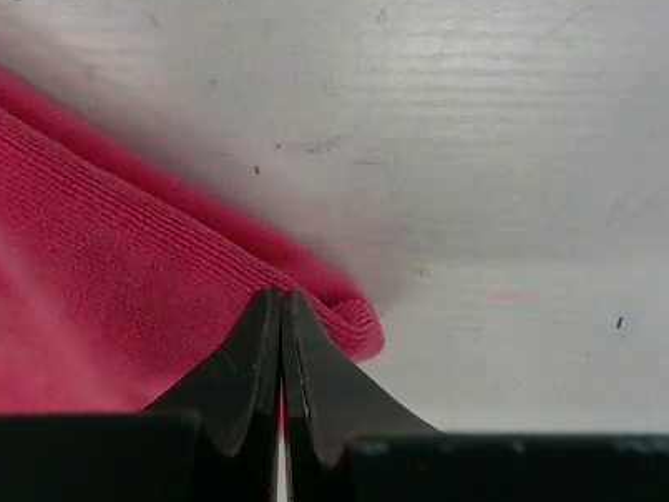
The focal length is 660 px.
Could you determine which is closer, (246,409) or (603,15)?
(246,409)

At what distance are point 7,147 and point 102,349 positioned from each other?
0.056 metres

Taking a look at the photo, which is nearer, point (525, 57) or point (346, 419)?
point (346, 419)

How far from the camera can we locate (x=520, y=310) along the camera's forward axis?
18.8 centimetres

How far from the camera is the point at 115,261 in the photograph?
15.5 centimetres

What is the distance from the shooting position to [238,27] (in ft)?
0.462

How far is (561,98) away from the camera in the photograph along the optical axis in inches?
6.12

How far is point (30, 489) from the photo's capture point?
0.031 m

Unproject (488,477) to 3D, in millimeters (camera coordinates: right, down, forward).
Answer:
(8, 11, 33)

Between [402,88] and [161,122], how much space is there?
0.057m

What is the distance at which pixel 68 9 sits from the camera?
5.36 inches

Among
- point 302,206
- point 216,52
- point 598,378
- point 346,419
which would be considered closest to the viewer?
point 346,419

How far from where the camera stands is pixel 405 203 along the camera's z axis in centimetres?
16.8

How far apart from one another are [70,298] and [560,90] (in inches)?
5.00

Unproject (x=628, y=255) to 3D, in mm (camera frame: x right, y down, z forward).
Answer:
(79, 1, 181)

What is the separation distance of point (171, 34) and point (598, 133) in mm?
103

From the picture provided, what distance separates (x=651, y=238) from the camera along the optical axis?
17.8cm

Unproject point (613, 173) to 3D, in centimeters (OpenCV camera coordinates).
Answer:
(6.9, -1.9, 16.7)

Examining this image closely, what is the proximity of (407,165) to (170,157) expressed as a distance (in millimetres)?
58

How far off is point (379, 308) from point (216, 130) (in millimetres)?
68

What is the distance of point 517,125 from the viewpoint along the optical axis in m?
0.158

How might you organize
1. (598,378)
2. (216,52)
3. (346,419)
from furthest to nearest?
(598,378) → (216,52) → (346,419)
